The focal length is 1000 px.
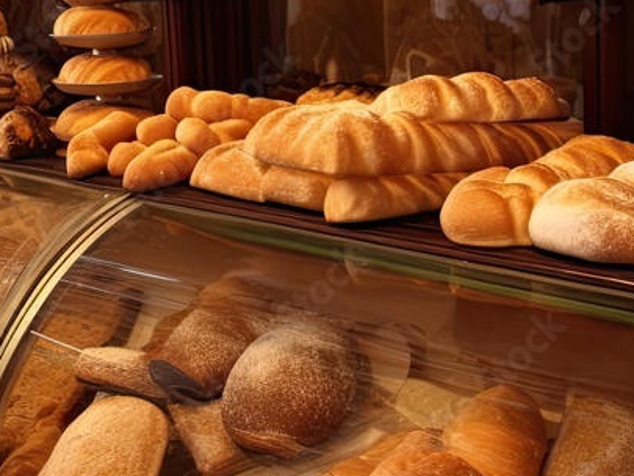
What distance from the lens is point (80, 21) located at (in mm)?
2160

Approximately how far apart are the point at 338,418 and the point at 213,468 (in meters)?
0.24

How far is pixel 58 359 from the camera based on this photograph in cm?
190

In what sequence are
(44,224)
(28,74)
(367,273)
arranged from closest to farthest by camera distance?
(367,273), (44,224), (28,74)

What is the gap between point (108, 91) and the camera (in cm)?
219

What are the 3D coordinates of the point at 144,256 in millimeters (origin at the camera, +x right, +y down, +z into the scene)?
(-323, 31, 1910)

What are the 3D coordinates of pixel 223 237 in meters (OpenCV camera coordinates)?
(-0.17, 0.00, 1.83)

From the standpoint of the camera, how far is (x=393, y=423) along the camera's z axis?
167 centimetres

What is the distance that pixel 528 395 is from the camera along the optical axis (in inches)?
61.2

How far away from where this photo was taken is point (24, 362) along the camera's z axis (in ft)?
6.23

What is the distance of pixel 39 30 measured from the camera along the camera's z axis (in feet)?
11.4

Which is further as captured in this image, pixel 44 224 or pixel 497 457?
pixel 44 224

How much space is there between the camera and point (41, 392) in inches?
75.3

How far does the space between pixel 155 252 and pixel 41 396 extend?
0.34 m

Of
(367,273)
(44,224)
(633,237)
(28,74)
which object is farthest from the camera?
(28,74)

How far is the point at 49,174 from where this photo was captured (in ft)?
7.02

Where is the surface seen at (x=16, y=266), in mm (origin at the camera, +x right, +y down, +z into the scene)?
(-593, 54, 2018)

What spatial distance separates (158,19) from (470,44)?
1111mm

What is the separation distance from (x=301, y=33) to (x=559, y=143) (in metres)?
1.08

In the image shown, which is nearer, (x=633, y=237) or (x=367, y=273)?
(x=633, y=237)

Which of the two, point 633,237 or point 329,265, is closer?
point 633,237

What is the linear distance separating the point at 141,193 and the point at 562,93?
3.19 ft

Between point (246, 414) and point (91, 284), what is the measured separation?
15.8 inches
